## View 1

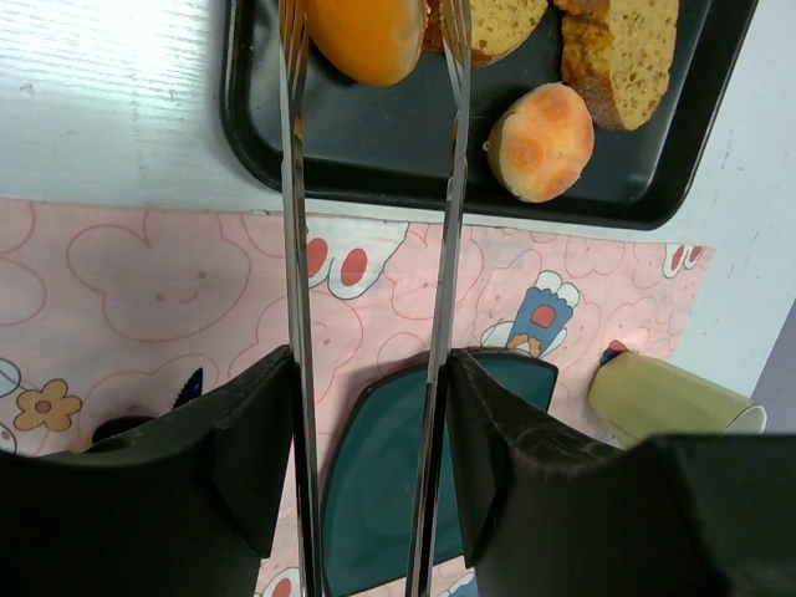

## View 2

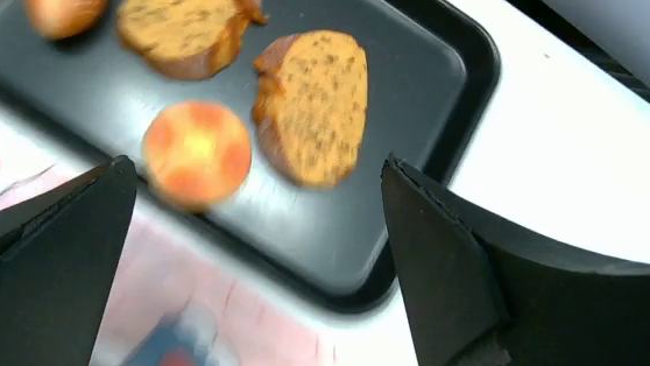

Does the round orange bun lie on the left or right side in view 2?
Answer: left
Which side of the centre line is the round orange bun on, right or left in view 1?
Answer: right
